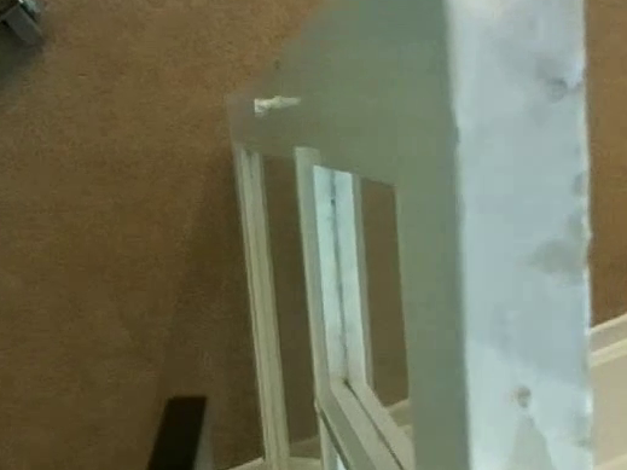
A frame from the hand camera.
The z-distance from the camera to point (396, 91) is 8 inches.
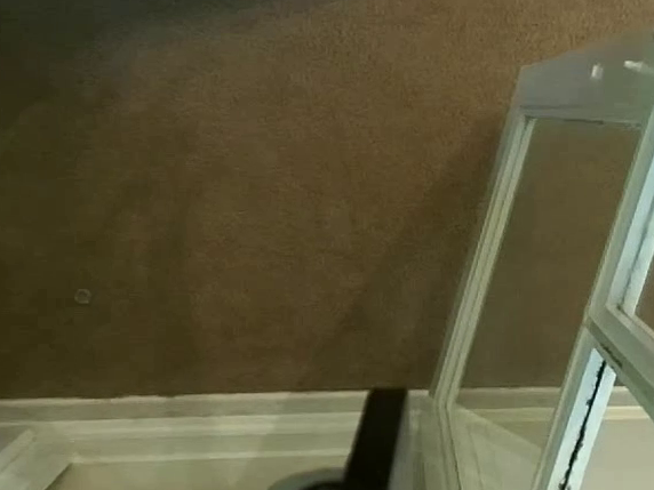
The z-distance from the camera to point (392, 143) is 46 inches.
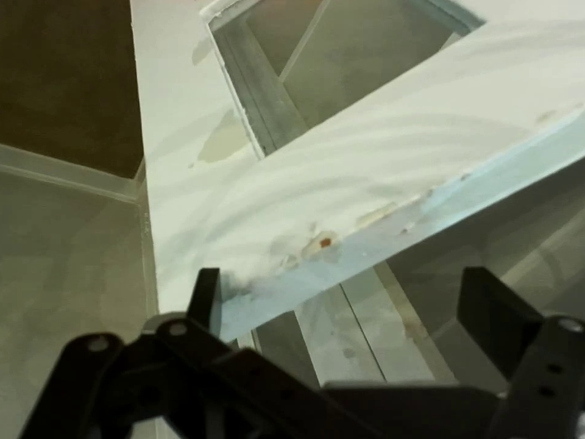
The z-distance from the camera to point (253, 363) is 4 inches.
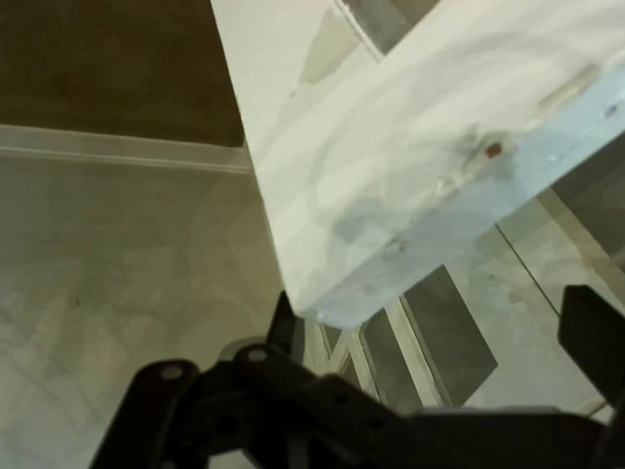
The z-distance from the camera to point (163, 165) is 45 inches.
